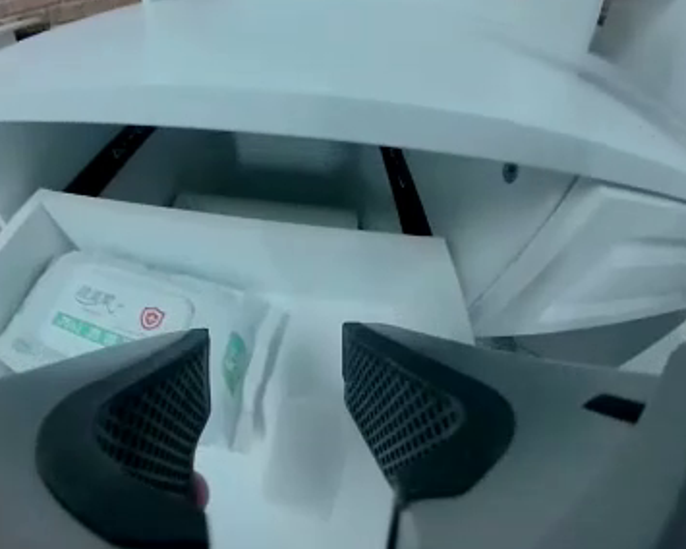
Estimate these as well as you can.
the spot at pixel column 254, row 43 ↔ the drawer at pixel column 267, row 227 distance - 13 cm
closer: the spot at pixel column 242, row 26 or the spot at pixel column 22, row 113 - the spot at pixel column 22, row 113
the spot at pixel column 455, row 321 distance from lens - 21 cm
